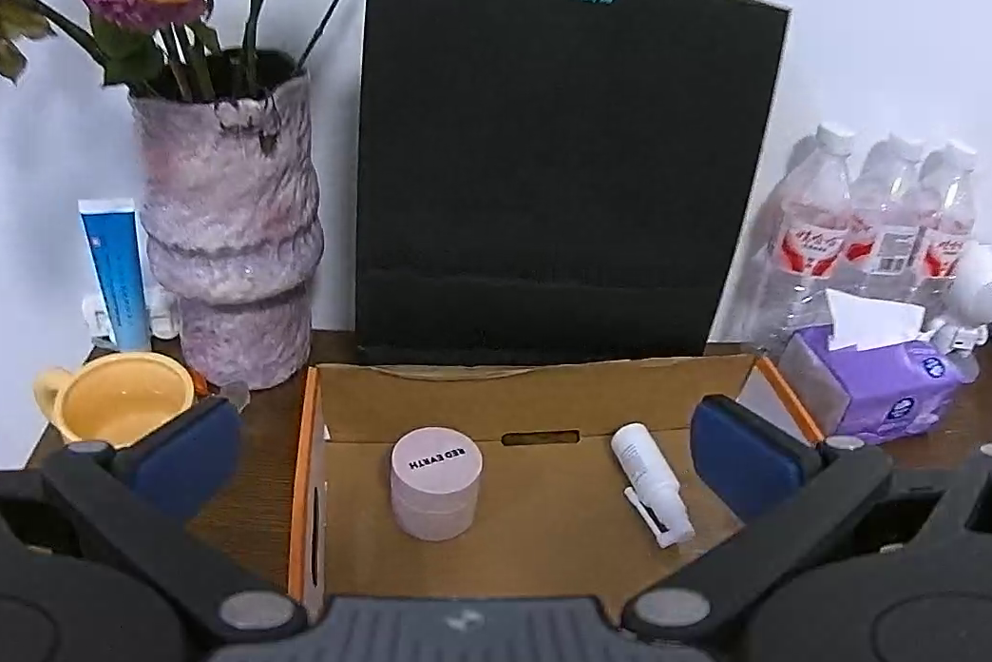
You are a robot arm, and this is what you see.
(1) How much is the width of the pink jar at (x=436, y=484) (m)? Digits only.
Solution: 0.055
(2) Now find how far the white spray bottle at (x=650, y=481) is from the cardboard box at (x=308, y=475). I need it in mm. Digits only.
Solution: 226
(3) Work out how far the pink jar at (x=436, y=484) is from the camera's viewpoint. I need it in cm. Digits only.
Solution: 40.3
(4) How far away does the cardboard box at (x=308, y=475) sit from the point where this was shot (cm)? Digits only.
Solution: 37.8
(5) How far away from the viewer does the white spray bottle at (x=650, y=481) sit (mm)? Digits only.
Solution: 447
